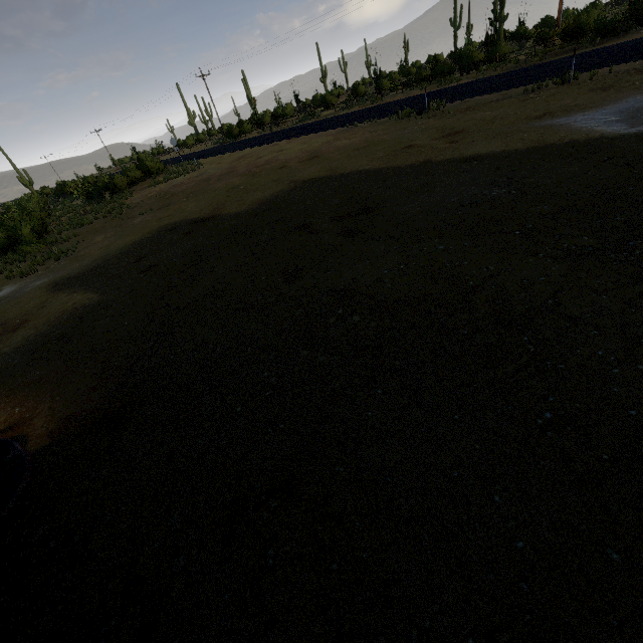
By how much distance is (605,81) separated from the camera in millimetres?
11977

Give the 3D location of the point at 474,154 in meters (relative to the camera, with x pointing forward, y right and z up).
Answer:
(9.70, 4.62, 5.04)

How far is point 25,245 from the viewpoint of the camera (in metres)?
18.4

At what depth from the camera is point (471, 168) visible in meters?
8.80

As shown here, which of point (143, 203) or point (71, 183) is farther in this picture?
point (71, 183)

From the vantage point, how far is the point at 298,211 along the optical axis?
33.1 ft

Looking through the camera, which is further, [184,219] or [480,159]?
[184,219]

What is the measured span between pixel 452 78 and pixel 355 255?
2780 centimetres

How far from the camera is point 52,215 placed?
28.3 m

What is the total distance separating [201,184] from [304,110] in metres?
39.7

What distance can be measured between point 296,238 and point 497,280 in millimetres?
5080

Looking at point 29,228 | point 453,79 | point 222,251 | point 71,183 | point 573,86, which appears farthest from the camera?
point 71,183

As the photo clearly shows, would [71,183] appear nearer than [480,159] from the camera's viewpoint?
No

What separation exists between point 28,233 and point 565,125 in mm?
26644

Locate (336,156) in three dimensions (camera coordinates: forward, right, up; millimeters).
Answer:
(15422, 699, 7928)

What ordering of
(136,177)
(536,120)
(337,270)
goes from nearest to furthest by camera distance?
(337,270) < (536,120) < (136,177)

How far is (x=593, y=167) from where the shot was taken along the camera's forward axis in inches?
263

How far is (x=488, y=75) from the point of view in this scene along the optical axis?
23141mm

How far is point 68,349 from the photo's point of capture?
6.68 m

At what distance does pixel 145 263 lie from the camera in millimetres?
10281

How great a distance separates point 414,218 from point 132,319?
6.64 metres

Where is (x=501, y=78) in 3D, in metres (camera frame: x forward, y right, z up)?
(19.55, 10.96, 14.75)

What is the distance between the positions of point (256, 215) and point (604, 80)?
45.9 ft
